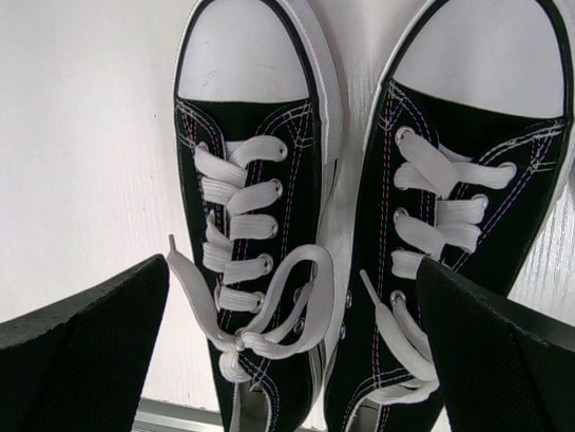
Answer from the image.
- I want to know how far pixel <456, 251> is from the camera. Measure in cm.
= 16.9
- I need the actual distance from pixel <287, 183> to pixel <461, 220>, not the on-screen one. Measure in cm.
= 7.6
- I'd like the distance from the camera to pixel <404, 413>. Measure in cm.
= 19.7
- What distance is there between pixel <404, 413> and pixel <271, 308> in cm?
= 8.7
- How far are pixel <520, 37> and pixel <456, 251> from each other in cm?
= 8.5
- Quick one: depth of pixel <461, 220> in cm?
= 16.6
